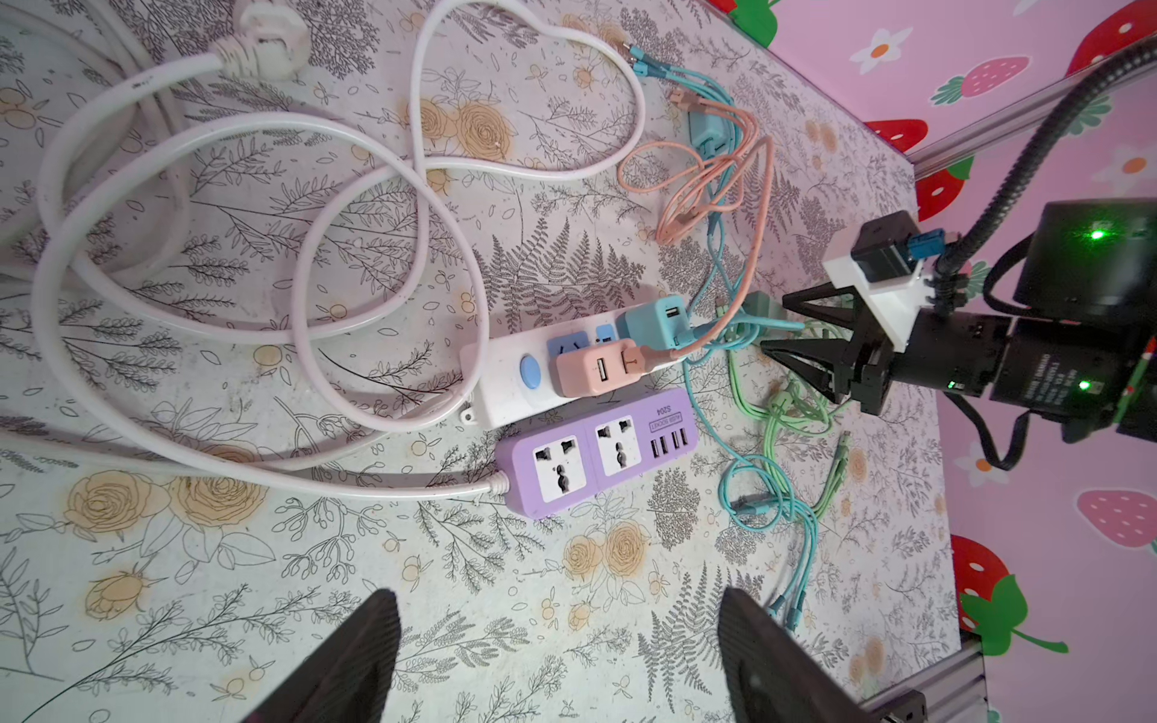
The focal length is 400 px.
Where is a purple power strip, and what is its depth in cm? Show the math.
Location: (552, 463)
Endpoints: (587, 416), (608, 488)
Size in pixels = sqrt((608 - 587)^2 + (488 - 416)^2) = 75 px
Physical size: about 4.9 cm
Depth = focal length * physical size / size in pixels = 400 * 4.9 / 75 = 26.1 cm
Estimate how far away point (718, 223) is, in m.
0.405
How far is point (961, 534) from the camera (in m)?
0.632
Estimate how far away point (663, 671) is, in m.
0.326
